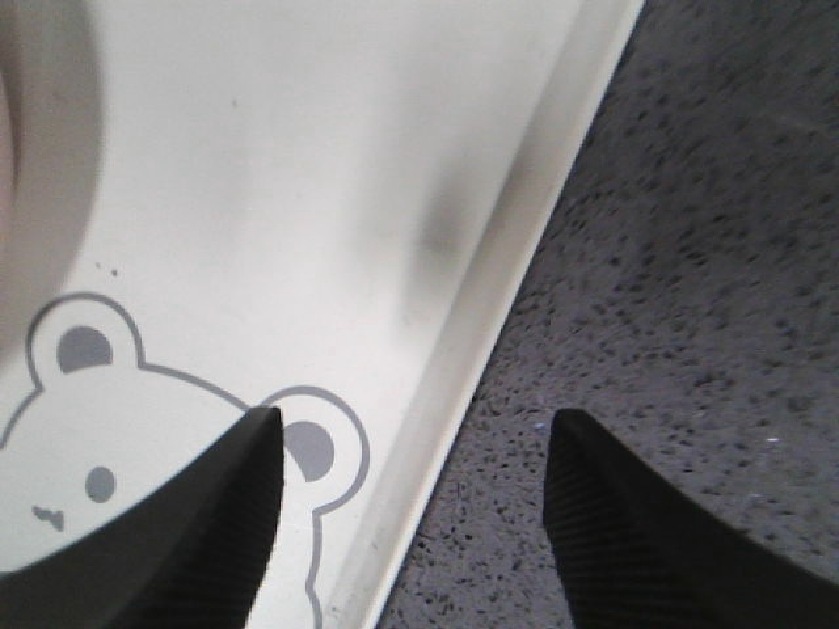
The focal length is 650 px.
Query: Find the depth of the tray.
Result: 177 mm
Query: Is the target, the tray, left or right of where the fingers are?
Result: left
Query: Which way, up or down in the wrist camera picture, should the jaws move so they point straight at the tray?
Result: up
